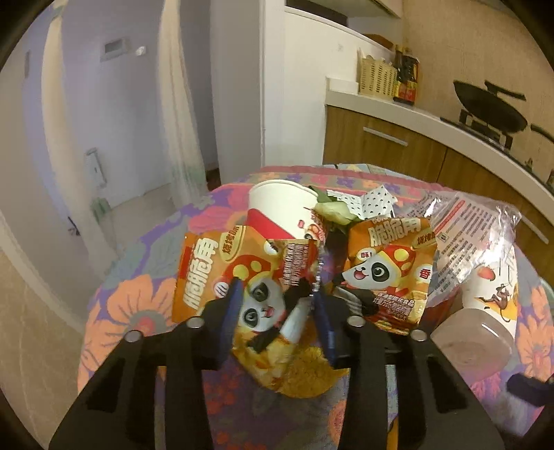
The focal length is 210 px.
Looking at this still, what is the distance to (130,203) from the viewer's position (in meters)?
1.573

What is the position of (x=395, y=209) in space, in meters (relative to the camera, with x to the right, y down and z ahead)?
(0.155, -0.025, 0.247)

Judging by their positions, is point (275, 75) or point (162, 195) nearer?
point (275, 75)

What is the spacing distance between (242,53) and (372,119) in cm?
40.6

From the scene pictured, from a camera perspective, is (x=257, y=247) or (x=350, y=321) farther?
(x=257, y=247)

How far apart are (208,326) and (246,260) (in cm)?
5.0

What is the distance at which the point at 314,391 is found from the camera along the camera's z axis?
0.099 m

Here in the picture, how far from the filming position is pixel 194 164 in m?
0.782

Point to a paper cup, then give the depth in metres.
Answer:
[277, 211], 0.156 metres

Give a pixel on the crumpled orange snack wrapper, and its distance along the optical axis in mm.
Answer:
[242, 277], 119 mm

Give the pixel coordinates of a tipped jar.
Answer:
(484, 311)

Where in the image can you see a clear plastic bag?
(473,234)

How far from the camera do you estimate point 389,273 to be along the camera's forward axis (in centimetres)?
11.4

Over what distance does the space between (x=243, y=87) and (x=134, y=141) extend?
56.14 inches

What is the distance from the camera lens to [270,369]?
0.098 meters

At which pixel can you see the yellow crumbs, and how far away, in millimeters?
(308, 374), 108 millimeters

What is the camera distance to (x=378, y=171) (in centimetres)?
33.0

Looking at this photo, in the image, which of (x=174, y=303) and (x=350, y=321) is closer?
(x=350, y=321)

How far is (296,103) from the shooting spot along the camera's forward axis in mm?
529

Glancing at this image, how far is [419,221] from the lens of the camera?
120 millimetres

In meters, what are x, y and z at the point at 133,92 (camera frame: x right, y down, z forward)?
(-1.119, -1.064, 1.112)

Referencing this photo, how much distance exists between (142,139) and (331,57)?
5.192ft

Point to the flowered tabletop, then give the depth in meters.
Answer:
(138, 311), 0.146 meters
